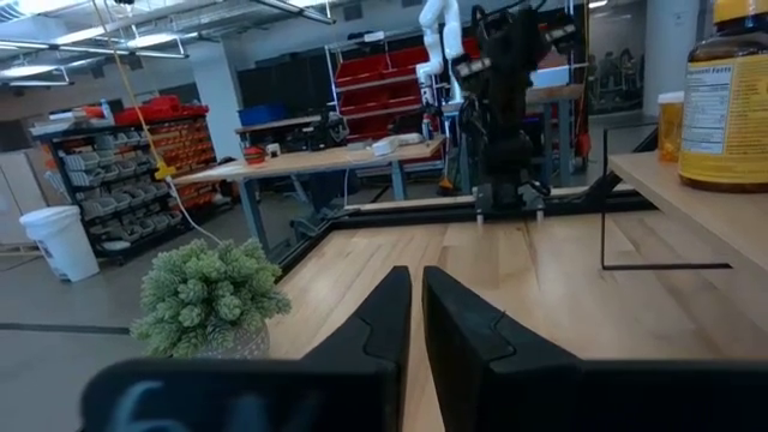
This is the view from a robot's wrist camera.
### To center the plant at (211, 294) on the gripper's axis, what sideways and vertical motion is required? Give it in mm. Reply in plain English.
The sideways and vertical offset from the gripper's axis to the plant at (211, 294) is 175mm to the left and 135mm down.

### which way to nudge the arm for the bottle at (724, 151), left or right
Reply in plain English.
To grasp the bottle at (724, 151), the jaws have to slide right.

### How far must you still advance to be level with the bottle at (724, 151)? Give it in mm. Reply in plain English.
Along where the gripper points, the separation between its tips and the bottle at (724, 151) is 195mm.

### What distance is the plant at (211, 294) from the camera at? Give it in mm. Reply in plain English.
The plant at (211, 294) sits 364mm from the camera.

